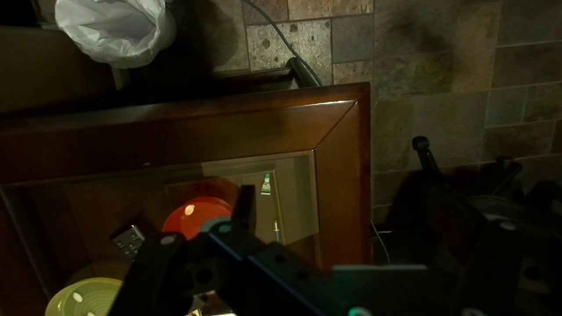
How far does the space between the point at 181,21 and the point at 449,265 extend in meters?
1.23

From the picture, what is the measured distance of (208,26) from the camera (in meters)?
1.14

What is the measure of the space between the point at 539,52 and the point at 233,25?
114.9 centimetres

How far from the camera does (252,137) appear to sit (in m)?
0.47

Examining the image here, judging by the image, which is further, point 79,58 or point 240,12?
point 240,12

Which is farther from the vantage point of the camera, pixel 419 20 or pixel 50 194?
pixel 419 20

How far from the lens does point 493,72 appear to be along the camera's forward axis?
1.24 metres

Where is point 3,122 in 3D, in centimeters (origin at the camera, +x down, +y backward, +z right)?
(-5.4, -46.2, -40.1)

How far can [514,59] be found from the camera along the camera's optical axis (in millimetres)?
1224

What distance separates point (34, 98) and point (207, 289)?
0.63 meters

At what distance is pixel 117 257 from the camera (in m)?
0.54

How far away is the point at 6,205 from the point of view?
1.594ft

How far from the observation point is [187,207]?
1.638ft

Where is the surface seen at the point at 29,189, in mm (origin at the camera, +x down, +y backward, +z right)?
(45, -488, -385)

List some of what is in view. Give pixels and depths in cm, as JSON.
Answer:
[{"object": "plate", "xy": [98, 293], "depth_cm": 54.9}]

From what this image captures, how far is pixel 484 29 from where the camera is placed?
1.18 m

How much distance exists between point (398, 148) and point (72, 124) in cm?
118.9

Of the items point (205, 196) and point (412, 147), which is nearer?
point (205, 196)
